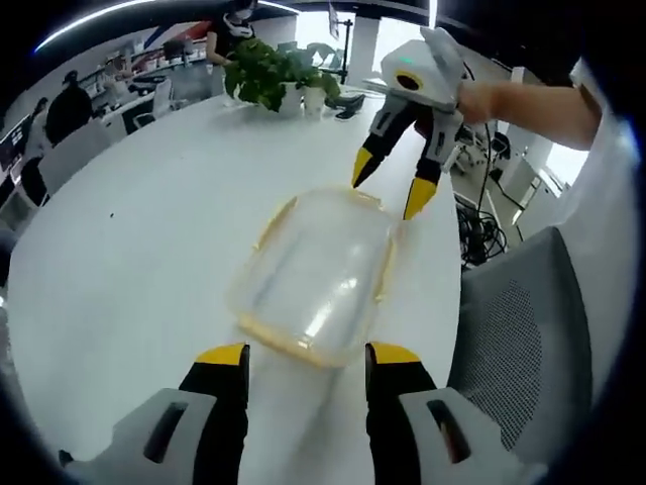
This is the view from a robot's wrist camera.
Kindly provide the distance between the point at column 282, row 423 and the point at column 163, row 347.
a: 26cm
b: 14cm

b

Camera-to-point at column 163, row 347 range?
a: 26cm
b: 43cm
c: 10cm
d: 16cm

d

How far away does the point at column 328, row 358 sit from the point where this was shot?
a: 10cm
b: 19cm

b

